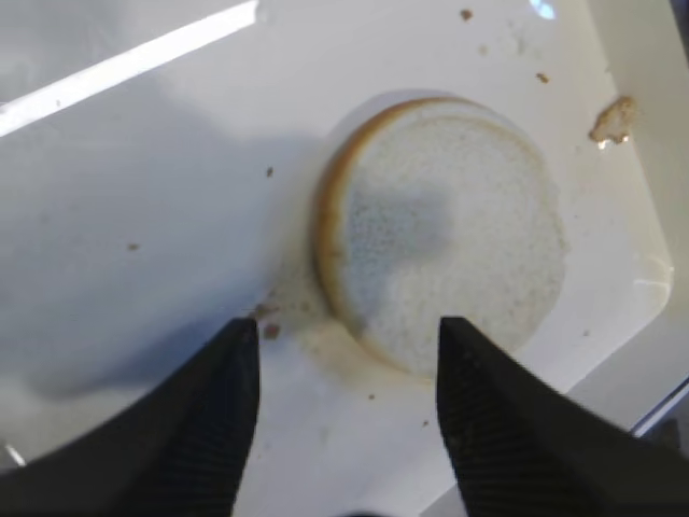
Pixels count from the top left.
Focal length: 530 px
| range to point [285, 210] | 156 mm |
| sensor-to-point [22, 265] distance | 132 mm |
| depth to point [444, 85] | 172 mm |
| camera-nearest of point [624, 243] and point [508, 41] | Point [508, 41] |
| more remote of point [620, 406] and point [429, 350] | Point [620, 406] |
